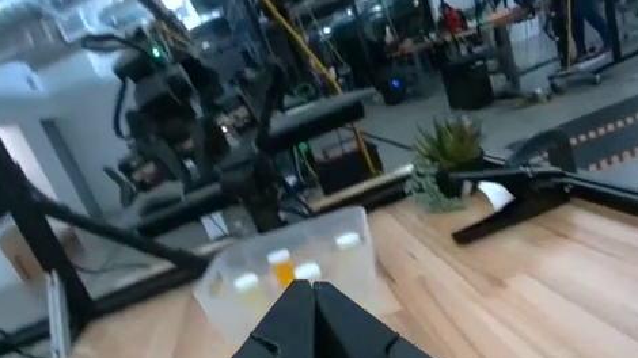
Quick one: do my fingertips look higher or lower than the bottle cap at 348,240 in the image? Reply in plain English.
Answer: The fingertips are lower in the image.
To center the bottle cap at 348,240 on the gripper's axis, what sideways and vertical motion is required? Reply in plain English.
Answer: It's 0.072 meters to the right and 0.136 meters down in the gripper's frame.
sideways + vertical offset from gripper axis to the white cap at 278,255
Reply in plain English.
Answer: The in-plane displacement from the gripper axis to the white cap at 278,255 amounts to 0.005 meters to the left and 0.171 meters down.
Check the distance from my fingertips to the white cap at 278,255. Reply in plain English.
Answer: It measures 0.428 meters.
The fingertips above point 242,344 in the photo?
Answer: Yes.
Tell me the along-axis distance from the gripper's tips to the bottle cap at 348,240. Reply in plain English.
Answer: 0.356 meters or so.
